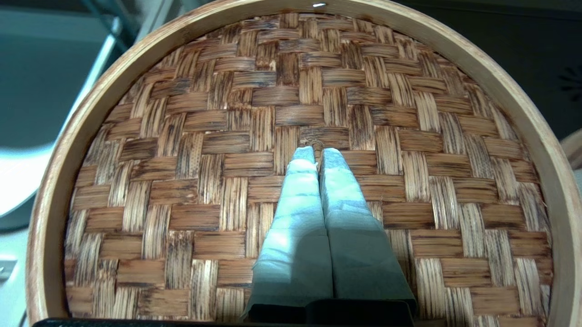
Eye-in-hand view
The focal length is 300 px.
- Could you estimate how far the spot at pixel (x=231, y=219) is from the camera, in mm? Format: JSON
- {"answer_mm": 143}
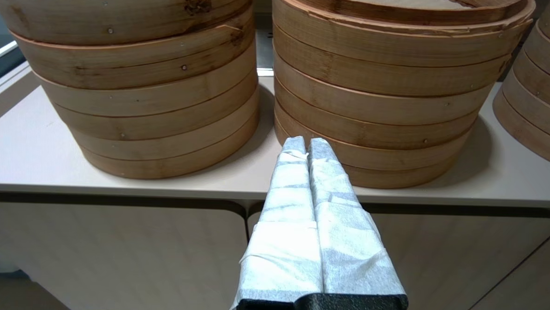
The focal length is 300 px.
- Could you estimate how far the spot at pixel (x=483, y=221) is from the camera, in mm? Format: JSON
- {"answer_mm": 362}
